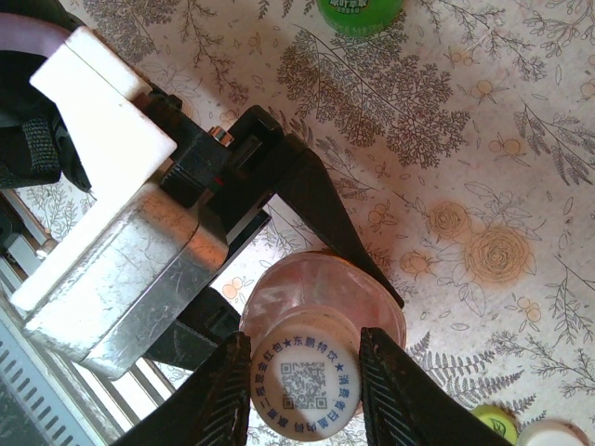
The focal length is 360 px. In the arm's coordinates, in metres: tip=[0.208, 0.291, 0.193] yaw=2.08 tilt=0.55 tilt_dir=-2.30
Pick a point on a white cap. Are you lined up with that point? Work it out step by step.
White cap: at (304, 376)
Where the gripper would land: (306, 347)
Error right in the image ≈ 0.000 m
Error up in the image ≈ -0.006 m
Image right, in the arm's axes = (cos(yaw), sin(yaw)) = (cos(2.08), sin(2.08)) = (-0.487, 0.873)
Image up, in the arm's axes = (-sin(yaw), cos(yaw)) = (-0.873, -0.487)
Move = error right · image right + error up · image up = 0.000 · (-0.487, 0.873) + (-0.006) · (-0.873, -0.487) = (0.005, 0.003) m
Target = tip + move = (0.208, 0.291) + (0.005, 0.003) = (0.213, 0.294) m
Length of the move = √(0.005² + 0.003²) = 0.006 m
Lined up (within 0.02 m)? 0.006 < 0.02, so yes
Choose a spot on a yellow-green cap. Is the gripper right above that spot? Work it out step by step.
Yellow-green cap: at (493, 415)
Where the gripper would land: (306, 347)
Error right in the image ≈ 0.095 m
Error up in the image ≈ -0.093 m
Image right, in the arm's axes = (cos(yaw), sin(yaw)) = (cos(2.08), sin(2.08)) = (-0.487, 0.873)
Image up, in the arm's axes = (-sin(yaw), cos(yaw)) = (-0.873, -0.487)
Move = error right · image right + error up · image up = 0.095 · (-0.487, 0.873) + (-0.093) · (-0.873, -0.487) = (0.035, 0.128) m
Target = tip + move = (0.208, 0.291) + (0.035, 0.128) = (0.243, 0.419) m
Length of the move = √(0.035² + 0.128²) = 0.133 m
Lined up (within 0.02 m)? 0.133 ≥ 0.02, so no
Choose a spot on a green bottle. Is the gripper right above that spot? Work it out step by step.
Green bottle: at (354, 18)
Where the gripper would land: (306, 347)
Error right in the image ≈ 0.008 m
Error up in the image ≈ 0.182 m
Image right, in the arm's axes = (cos(yaw), sin(yaw)) = (cos(2.08), sin(2.08)) = (-0.487, 0.873)
Image up, in the arm's axes = (-sin(yaw), cos(yaw)) = (-0.873, -0.487)
Move = error right · image right + error up · image up = 0.008 · (-0.487, 0.873) + 0.182 · (-0.873, -0.487) = (-0.163, -0.082) m
Target = tip + move = (0.208, 0.291) + (-0.163, -0.082) = (0.045, 0.209) m
Length of the move = √((-0.163)² + (-0.082)²) = 0.182 m
Lined up (within 0.02 m)? 0.182 ≥ 0.02, so no
